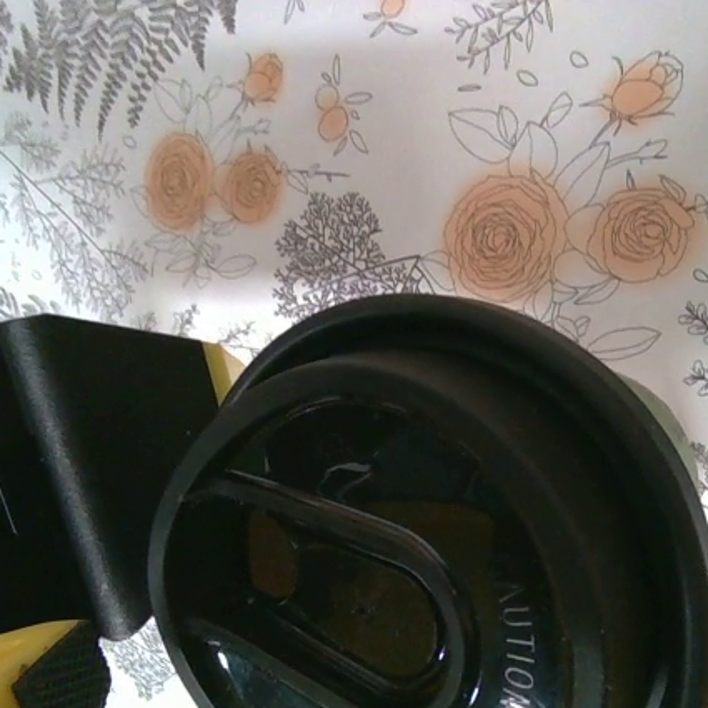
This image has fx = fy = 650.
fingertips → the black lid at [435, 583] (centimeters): 1.5
